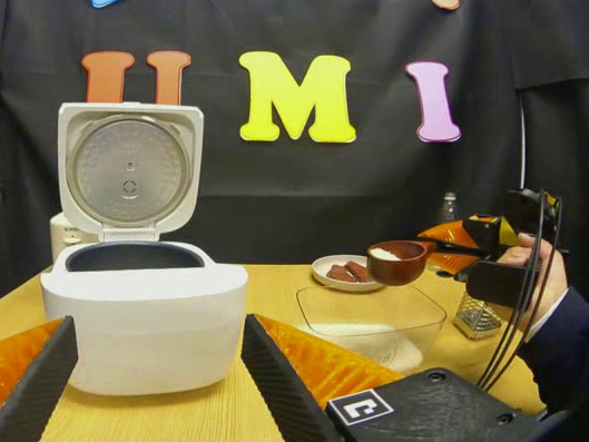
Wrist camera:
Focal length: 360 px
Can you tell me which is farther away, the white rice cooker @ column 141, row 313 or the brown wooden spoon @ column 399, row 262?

The brown wooden spoon is further away.

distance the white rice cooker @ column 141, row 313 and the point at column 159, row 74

It's about 33.0 inches.

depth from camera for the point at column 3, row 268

Around 31.7 inches.

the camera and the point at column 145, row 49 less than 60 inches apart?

Yes

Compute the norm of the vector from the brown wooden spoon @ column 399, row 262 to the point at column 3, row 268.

Straight line: 41.8 inches.

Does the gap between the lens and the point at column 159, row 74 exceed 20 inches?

Yes

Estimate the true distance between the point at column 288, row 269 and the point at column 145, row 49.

Straight line: 31.8 inches.

